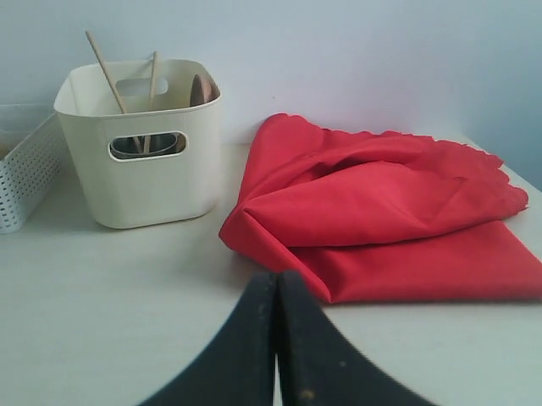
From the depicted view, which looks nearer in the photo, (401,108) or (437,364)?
(437,364)

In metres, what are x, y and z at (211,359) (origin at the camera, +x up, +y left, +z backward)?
(-0.031, 0.010, -0.075)

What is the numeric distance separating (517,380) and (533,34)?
56.3cm

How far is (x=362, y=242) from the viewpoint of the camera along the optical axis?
437 millimetres

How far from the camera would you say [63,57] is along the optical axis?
62.9 cm

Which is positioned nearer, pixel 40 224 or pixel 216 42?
pixel 40 224

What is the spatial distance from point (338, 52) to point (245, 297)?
61.5cm

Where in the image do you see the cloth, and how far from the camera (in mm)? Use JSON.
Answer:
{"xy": [381, 212], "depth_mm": 440}

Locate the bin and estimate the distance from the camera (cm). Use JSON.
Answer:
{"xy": [162, 181], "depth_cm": 46.7}

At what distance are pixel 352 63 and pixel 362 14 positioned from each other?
73 mm

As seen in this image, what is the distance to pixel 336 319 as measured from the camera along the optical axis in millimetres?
374

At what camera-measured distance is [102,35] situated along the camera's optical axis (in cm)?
61.8

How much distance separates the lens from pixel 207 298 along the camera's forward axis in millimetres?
395

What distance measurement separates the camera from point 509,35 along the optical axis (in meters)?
0.661

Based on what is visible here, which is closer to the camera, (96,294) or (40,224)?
(96,294)

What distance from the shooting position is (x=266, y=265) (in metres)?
0.412

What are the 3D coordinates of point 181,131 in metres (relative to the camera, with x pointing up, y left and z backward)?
(0.059, 0.093, -0.441)

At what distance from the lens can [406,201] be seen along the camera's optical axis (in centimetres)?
47.4

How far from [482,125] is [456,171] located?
0.249 meters
